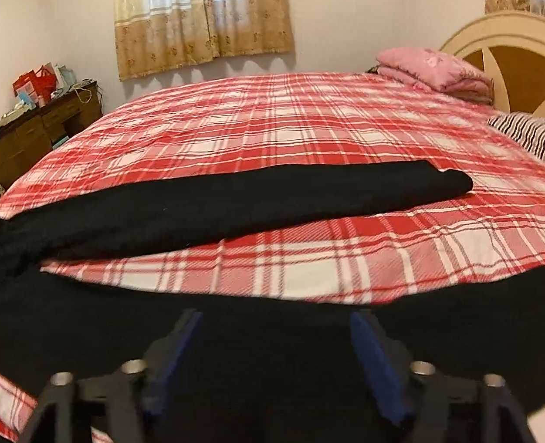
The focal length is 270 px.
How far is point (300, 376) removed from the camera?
145 millimetres

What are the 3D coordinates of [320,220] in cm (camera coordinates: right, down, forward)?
(4.9, -0.1, 27.4)

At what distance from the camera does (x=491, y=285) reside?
0.16 meters

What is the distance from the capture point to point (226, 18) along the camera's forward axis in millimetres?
1677

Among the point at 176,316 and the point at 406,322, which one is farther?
the point at 176,316

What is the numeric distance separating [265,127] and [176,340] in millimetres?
505

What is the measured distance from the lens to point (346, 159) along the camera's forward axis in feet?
1.29

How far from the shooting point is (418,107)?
2.205 feet

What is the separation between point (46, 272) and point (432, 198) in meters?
0.49

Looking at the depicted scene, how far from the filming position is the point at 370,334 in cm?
8.9

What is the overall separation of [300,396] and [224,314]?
8.4 centimetres

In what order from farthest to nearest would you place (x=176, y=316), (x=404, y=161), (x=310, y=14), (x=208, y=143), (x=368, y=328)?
(x=310, y=14)
(x=208, y=143)
(x=404, y=161)
(x=176, y=316)
(x=368, y=328)

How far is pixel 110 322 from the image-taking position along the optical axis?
0.617 feet

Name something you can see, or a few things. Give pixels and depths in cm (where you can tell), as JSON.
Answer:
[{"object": "pants", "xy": [229, 213], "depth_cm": 28.8}, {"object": "bed", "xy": [316, 126], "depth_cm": 52.0}, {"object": "pink blanket", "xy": [434, 69], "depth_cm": 86.8}, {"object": "cream headboard", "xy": [522, 46]}]

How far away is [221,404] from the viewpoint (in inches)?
5.29

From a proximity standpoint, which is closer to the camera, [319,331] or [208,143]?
[319,331]

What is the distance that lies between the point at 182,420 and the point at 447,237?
264 mm

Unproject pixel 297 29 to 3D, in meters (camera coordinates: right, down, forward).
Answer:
(0.196, -1.591, 1.784)
